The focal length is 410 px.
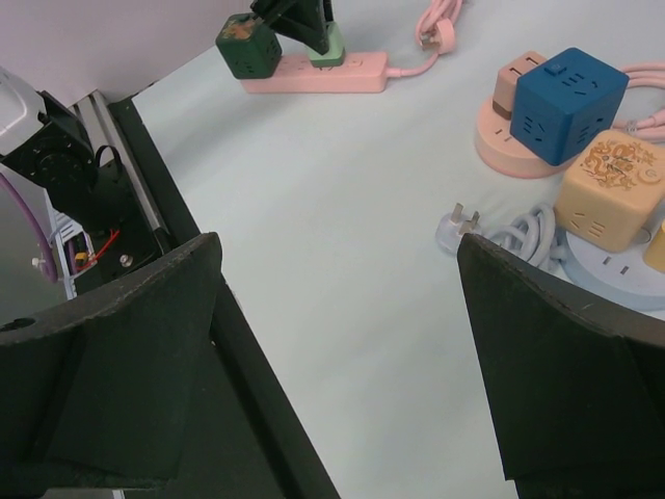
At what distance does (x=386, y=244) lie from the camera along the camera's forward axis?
38.7 cm

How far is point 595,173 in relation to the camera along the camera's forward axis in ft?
0.886

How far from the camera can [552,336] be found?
87 millimetres

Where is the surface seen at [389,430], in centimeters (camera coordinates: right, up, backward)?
(3.9, -13.5, -30.6)

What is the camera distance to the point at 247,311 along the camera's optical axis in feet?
1.294

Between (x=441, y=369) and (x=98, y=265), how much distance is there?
39.5cm

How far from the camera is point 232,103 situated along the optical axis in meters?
0.569

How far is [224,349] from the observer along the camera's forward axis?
381mm

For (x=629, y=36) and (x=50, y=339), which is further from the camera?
(x=629, y=36)

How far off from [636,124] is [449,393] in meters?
0.292

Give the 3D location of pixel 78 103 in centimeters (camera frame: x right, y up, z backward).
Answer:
(-43.1, 24.8, -66.9)

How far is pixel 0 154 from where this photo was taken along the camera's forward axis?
36.8 centimetres

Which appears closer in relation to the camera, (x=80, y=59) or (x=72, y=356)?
(x=72, y=356)

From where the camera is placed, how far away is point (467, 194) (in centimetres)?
39.0

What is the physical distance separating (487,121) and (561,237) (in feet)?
0.461

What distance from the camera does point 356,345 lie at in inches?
13.62

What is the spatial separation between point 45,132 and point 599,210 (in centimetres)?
47.0

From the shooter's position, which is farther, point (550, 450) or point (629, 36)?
point (629, 36)

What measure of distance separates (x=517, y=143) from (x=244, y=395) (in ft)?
1.093

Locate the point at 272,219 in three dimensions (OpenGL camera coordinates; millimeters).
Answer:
(-70, 35, -442)

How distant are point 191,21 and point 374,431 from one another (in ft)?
2.273

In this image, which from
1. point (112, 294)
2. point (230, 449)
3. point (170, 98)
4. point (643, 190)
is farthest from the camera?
point (170, 98)

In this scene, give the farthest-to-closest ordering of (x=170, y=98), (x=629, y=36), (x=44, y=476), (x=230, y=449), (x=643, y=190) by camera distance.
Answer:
(x=170, y=98)
(x=629, y=36)
(x=230, y=449)
(x=643, y=190)
(x=44, y=476)
